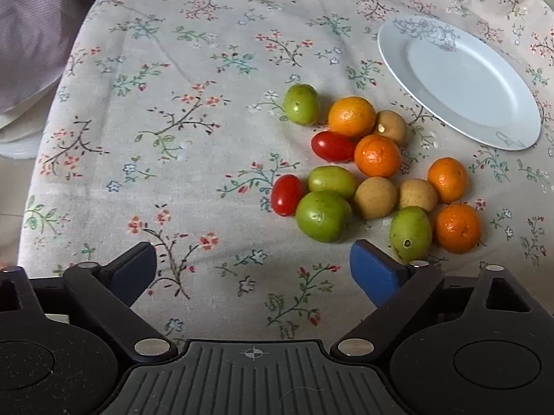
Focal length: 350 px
**If you numbered the orange at column 457, row 224 and the green fruit at column 322, row 213 from right to left, which would get number 1: the green fruit at column 322, row 213 or the orange at column 457, row 224?**
the orange

**To slide the orange at column 457, row 224 away from the green fruit at column 322, row 213, which way should I push it, left or right, from the camera's view?**
right

**From the point of view of a person staring straight into this camera, is the white plate at column 446, row 68 toward their right or left?**
left

